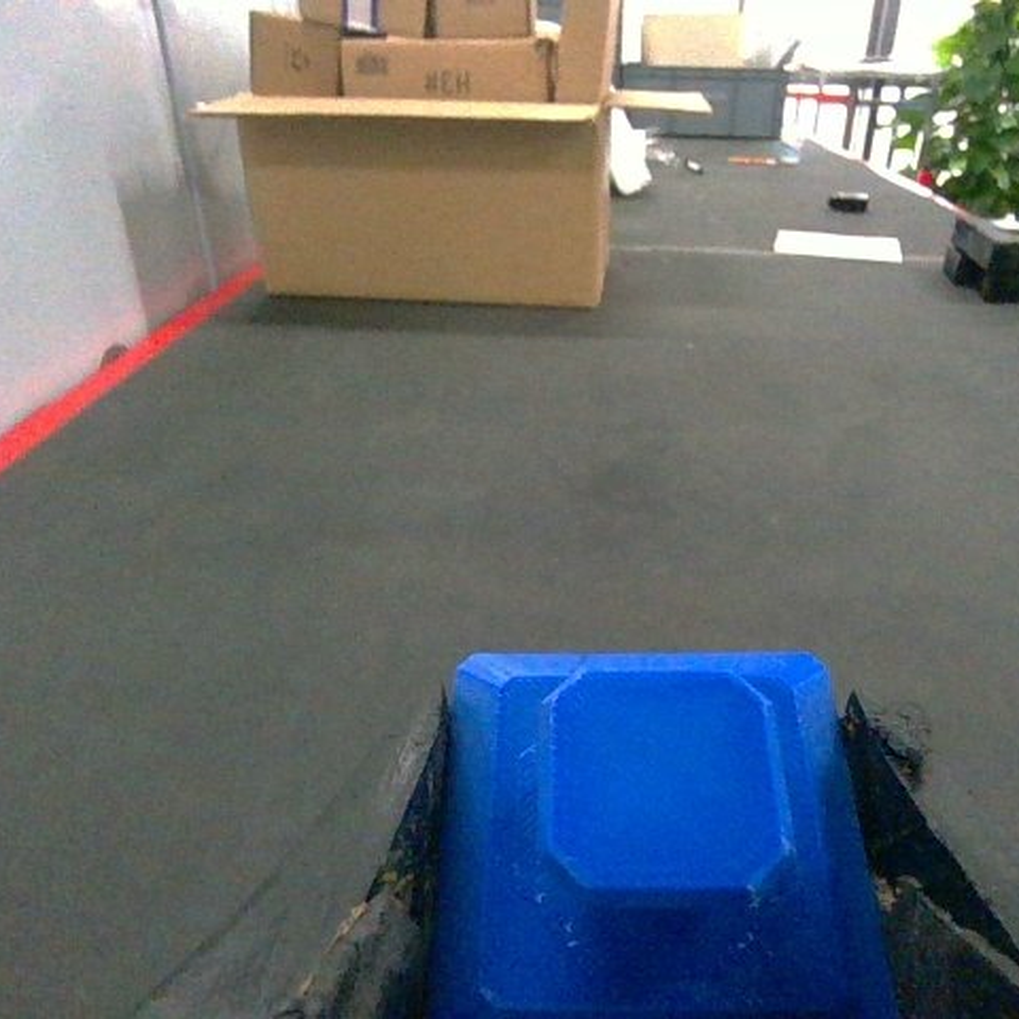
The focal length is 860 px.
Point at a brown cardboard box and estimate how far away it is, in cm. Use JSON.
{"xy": [296, 54], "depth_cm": 105.2}
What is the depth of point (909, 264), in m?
1.405
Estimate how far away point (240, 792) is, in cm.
43.7
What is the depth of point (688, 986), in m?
0.073
